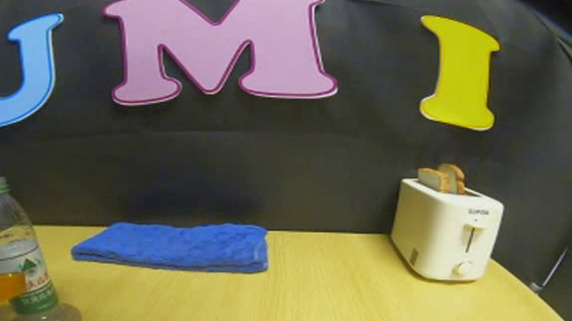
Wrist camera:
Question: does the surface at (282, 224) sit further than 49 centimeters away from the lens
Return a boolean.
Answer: true

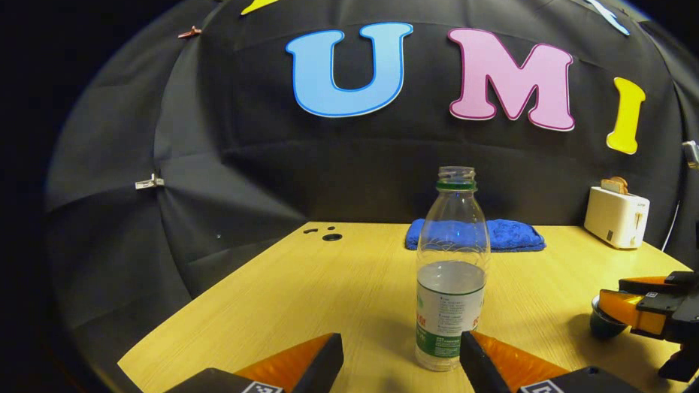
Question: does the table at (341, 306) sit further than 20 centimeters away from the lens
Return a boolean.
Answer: true

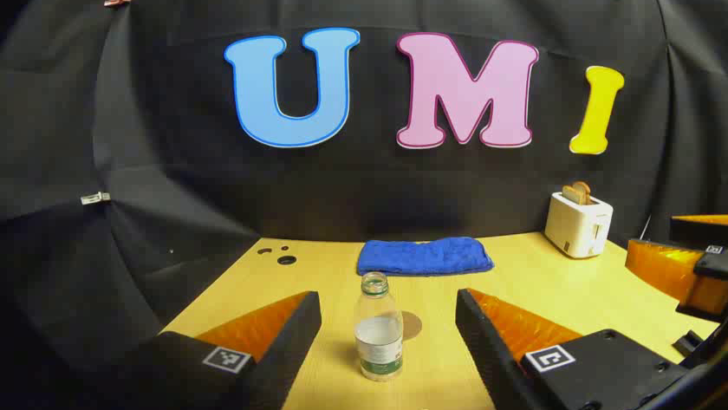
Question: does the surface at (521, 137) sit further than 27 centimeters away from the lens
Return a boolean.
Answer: true

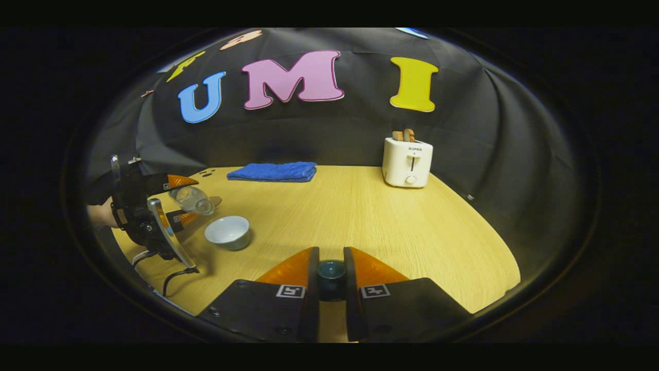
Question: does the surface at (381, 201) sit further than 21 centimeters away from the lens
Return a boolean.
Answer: true

